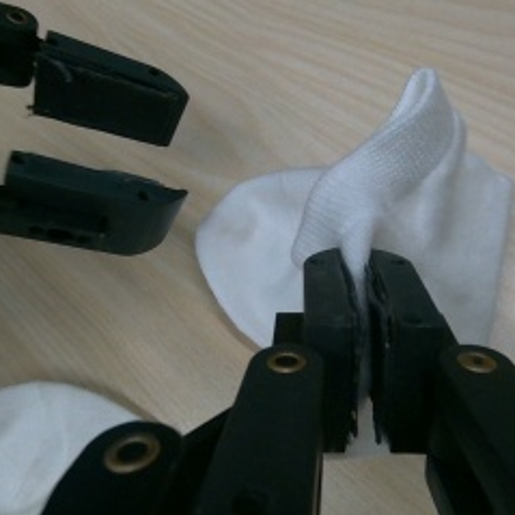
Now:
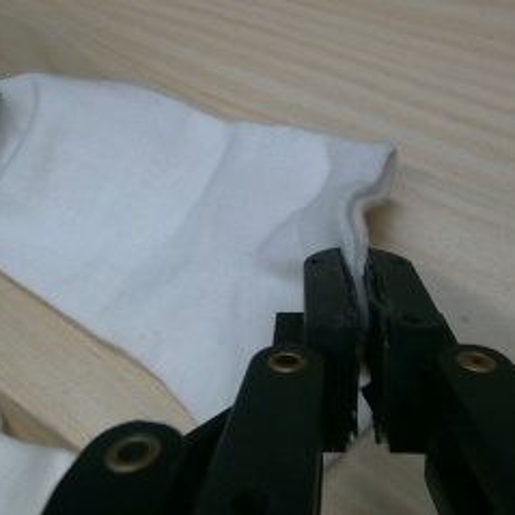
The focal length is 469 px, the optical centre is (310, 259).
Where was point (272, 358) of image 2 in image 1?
on the gripper
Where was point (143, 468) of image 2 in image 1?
on the gripper
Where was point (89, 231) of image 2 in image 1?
hidden
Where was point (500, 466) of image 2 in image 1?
on the gripper
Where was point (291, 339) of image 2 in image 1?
on the gripper
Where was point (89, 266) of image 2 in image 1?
hidden
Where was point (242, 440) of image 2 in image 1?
on the gripper
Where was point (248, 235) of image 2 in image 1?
hidden
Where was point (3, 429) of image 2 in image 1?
out of view
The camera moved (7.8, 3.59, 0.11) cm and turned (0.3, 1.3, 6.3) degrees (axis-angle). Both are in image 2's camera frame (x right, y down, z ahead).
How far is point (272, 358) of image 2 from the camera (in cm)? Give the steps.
Same point in image 1: it moves with the camera, so can't triangulate
Depth by eye: about 7.2 cm
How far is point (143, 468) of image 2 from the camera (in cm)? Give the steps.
Same point in image 1: it moves with the camera, so can't triangulate
Depth by eye: about 5.5 cm
